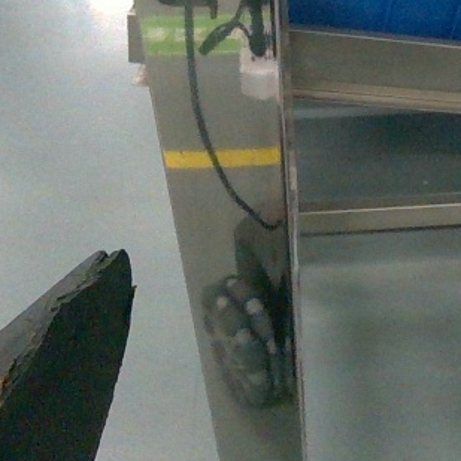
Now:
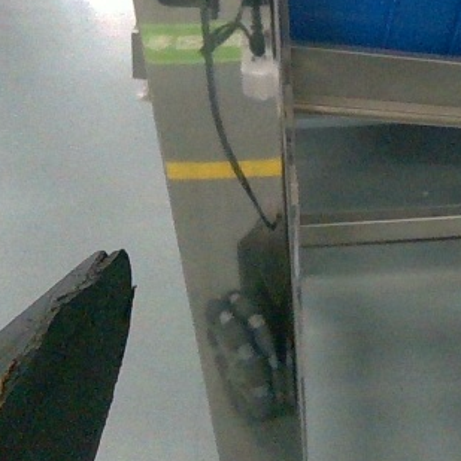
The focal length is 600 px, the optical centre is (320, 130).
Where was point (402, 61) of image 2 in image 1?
[402, 46]
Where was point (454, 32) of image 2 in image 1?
[455, 16]
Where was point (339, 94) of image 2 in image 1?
[338, 80]
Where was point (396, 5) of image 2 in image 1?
out of view
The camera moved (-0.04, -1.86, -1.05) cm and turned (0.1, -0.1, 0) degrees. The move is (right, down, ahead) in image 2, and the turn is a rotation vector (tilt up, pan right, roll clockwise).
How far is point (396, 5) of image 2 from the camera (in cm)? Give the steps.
Same point in image 1: out of view, so can't triangulate
Estimated depth ≈ 85.0 cm
